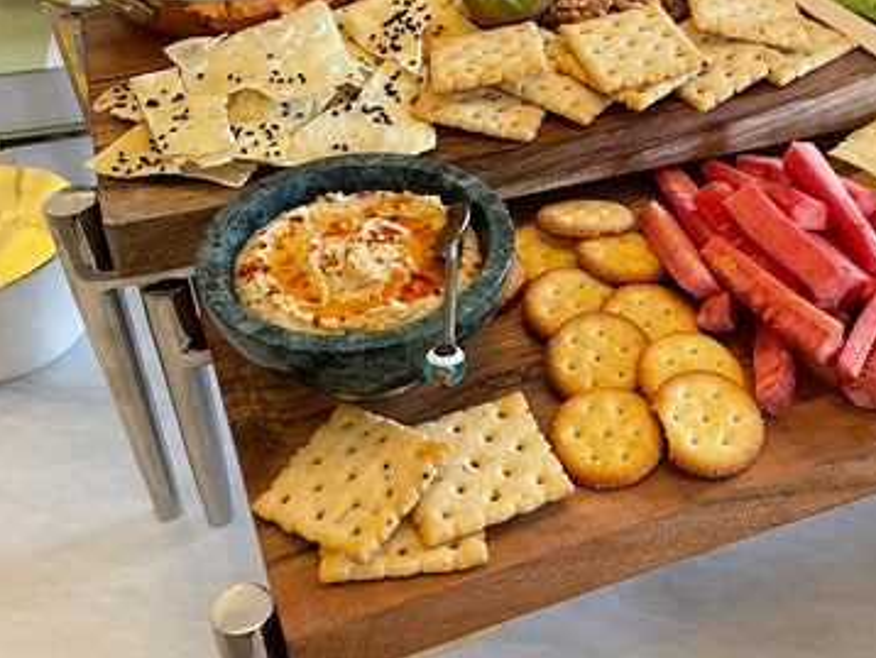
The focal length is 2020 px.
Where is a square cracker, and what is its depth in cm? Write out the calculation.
Location: (353, 483)
Endpoints: (272, 522), (434, 439)
Span in the image = √((434 − 272)² + (522 − 439)²) = 182 px
Physical span ≈ 6.7 cm
Depth = focal length × physical span / span in the image = 2020 × 6.7 / 182 = 74.4 cm
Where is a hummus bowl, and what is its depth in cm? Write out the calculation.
Location: (365, 346)
Endpoints: (204, 306), (515, 238)
Span in the image = √((515 − 204)² + (306 − 238)²) = 318 px
Physical span ≈ 11.9 cm
Depth = focal length × physical span / span in the image = 2020 × 11.9 / 318 = 75.6 cm
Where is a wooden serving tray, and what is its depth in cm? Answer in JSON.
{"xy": [657, 133], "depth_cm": 87.9}
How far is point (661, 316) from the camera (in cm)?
82.5
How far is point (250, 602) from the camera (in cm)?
71.0
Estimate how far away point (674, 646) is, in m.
0.838
